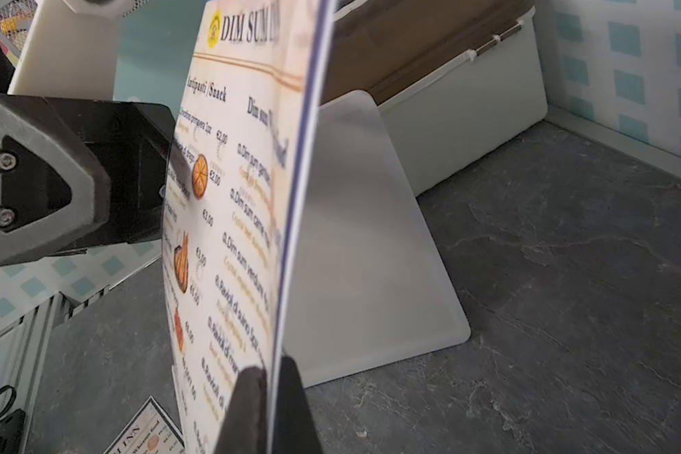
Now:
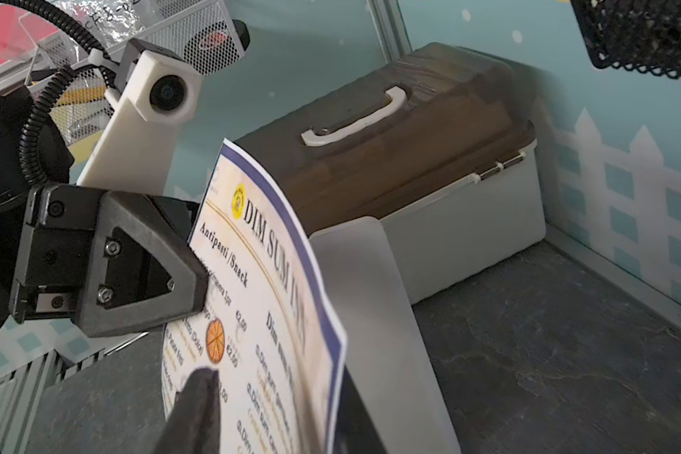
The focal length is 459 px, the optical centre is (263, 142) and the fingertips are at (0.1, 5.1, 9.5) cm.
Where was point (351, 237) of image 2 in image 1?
[343, 111]
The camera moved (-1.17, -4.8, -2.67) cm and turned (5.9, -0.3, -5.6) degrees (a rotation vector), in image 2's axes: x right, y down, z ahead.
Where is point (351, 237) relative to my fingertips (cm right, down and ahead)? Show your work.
Match in image 1: (343, 111)
Lens distortion: small, but non-square pixels can throw off triangulation
Depth by eye ≈ 35.4 cm
Right of the camera ≈ 6.8 cm
Down from the camera ≈ 6.9 cm
Offset = (right, down, depth) − fingertips = (6.8, 6.9, 35.4) − (0.1, 5.1, 9.5) = (6.7, 1.8, 25.9) cm
Would closing now pinch that exact spot? no
